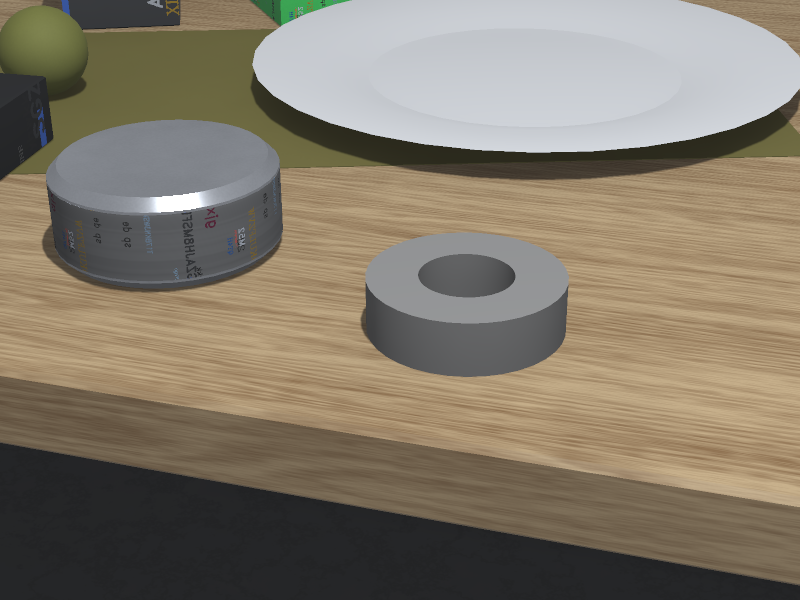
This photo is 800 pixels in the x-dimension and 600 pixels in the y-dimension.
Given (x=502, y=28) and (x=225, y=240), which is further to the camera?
(x=502, y=28)

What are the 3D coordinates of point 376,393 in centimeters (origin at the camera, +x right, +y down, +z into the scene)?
(-0.7, 2.9, 41.9)

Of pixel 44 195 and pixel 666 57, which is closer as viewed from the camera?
pixel 44 195

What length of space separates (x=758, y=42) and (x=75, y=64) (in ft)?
1.114

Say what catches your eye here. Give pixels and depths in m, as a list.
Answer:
- plate (529, 71): 0.683 m
- can (165, 203): 0.467 m

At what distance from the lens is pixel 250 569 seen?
5.678ft

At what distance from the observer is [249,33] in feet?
2.488

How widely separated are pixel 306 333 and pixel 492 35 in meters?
0.334

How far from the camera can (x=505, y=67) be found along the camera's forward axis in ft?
2.260

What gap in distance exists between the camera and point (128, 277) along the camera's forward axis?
477 mm

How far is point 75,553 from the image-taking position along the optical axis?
5.780ft

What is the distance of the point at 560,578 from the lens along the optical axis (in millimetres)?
1711

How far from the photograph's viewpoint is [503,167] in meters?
0.582

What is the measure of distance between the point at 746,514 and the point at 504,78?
1.131 ft

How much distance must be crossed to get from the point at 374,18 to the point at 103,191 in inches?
12.14

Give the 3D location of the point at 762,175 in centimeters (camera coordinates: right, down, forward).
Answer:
(15.2, -5.2, 57.2)

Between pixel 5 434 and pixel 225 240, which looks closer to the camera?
pixel 5 434

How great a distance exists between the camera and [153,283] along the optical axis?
47.8cm
